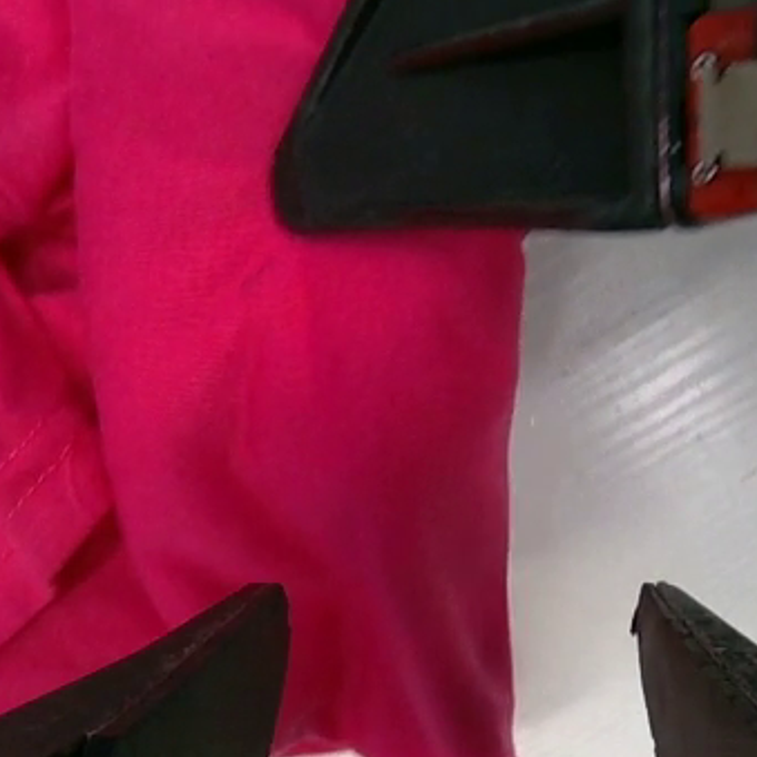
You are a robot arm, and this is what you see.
* **side offset from the fingertips to the pink-red cloth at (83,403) (cm):** left 7.8
